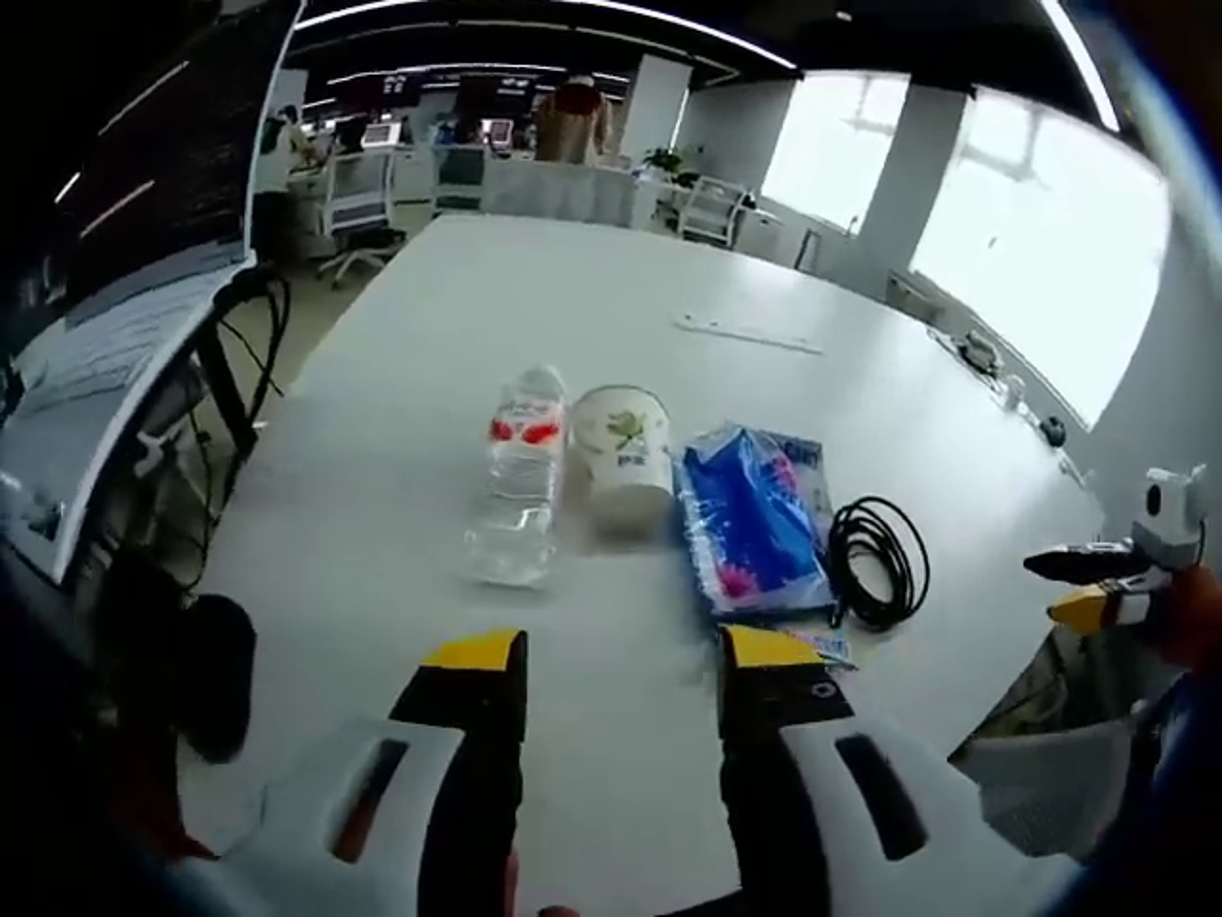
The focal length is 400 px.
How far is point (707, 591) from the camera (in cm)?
22.3
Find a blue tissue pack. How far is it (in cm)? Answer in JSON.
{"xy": [753, 486], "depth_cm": 26.5}
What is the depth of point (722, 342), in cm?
52.7
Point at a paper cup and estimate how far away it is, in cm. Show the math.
Position in the image: (621, 421)
Endpoints: (585, 462), (669, 458)
Size in pixels = √((669 − 585)² + (462 − 458)²) = 84 px
Physical size ≈ 5.3 cm
Depth = focal length × physical size / size in pixels = 400 × 5.3 / 84 = 25.2 cm
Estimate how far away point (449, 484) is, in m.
0.263
